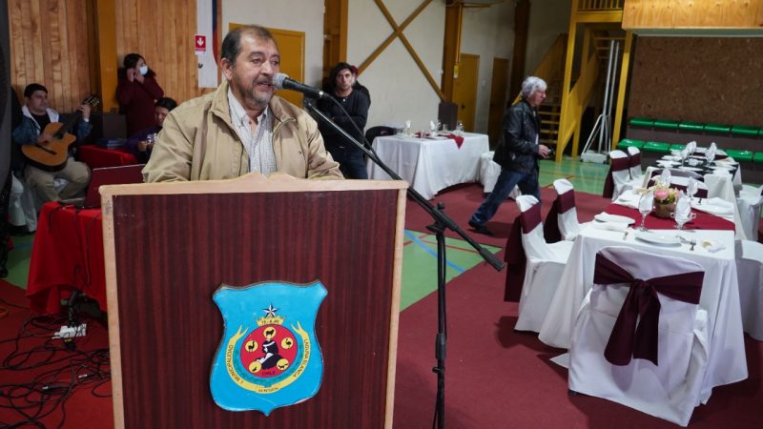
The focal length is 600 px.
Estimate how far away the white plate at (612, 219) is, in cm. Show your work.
Edges: (594, 216), (635, 220)
Physical span ≈ 25.0 cm
Apparent span = √((635 - 594)² + (220 - 216)²) = 41 px
Distance = focal length · physical span / apparent span = 600 · 25.0 / 41 = 365.9 cm
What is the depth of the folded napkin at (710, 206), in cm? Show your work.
Edges: (693, 199), (735, 211)
Physical span ≈ 30.2 cm
Apparent span = √((735 - 693)² + (211 - 199)²) = 44 px
Distance = focal length · physical span / apparent span = 600 · 30.2 / 44 = 411.8 cm
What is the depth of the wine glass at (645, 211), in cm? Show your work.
Edges: (648, 190), (642, 228)
Physical span ≈ 22.5 cm
Apparent span = √((648 - 642)² + (228 - 190)²) = 38 px
Distance = focal length · physical span / apparent span = 600 · 22.5 / 38 = 355.3 cm
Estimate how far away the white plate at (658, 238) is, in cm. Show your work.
Edges: (635, 235), (681, 242)
Physical span ≈ 24.5 cm
Apparent span = √((681 - 635)² + (242 - 235)²) = 47 px
Distance = focal length · physical span / apparent span = 600 · 24.5 / 47 = 312.8 cm
